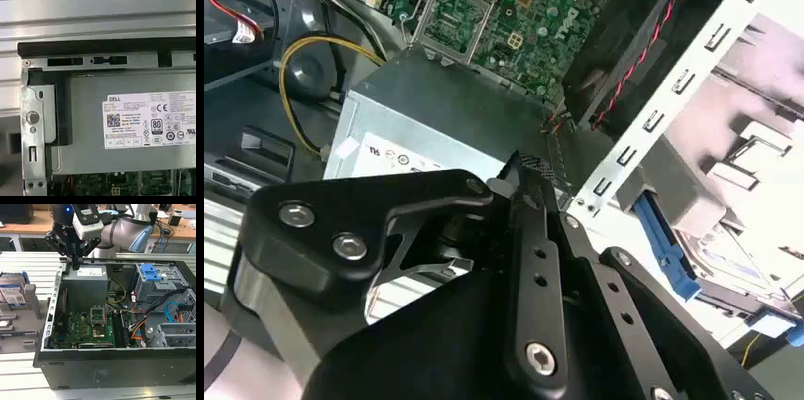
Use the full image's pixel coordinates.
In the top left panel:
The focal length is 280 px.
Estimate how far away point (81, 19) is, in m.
0.385
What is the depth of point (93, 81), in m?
0.220
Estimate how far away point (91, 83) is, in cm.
22.0
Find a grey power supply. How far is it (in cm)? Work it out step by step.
Pixel: (140, 123)
Edge pixels: (132, 71), (137, 170)
Span in pixels = √((137 - 132)² + (170 - 71)²) = 99 px
True span ≈ 7.8 cm
Depth = focal length · true span / span in pixels = 280 · 7.8 / 99 = 22.1 cm
